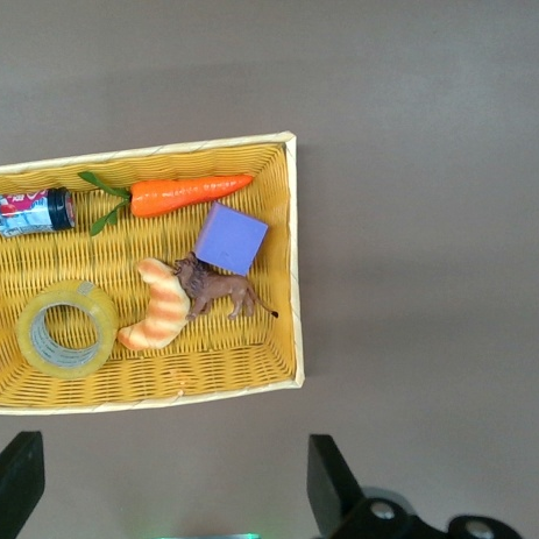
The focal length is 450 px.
What translation, sideways and vertical only, points the jaws at the purple block?
[1] right 3.4 centimetres, down 6.4 centimetres
[2] left 3.4 centimetres, down 6.4 centimetres
[3] right 3.4 centimetres, up 6.4 centimetres
[4] left 3.4 centimetres, up 6.4 centimetres
Answer: 3
Looking at the wrist camera feed, what's the up/down separation between the small can and the gripper's pointing line?
[1] up 9.9 centimetres
[2] down 9.9 centimetres
Answer: 1
For the tape, what's the left/right correction for the gripper?
[1] right 17.4 centimetres
[2] left 17.4 centimetres
Answer: 2
Are the gripper and the yellow basket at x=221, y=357 aligned to within 4.8 centimetres?
[1] No
[2] Yes
Answer: 1
How much lateral travel brings the tool tip in line with the carrot at x=151, y=198?
[1] left 5.1 centimetres
[2] right 5.1 centimetres
Answer: 1
